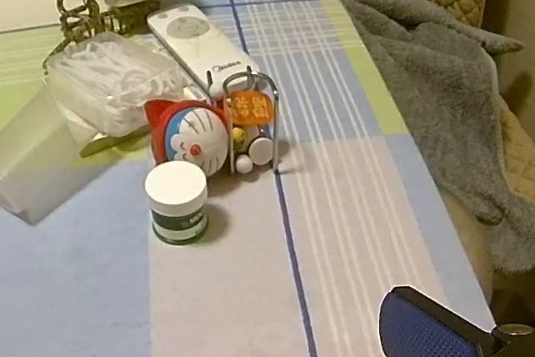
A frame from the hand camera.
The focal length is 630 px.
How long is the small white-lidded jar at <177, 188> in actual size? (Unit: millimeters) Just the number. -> 44
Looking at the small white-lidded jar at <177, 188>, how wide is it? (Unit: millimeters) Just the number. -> 29
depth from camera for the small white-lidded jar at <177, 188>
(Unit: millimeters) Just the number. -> 315
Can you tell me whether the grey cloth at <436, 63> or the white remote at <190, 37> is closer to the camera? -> white remote
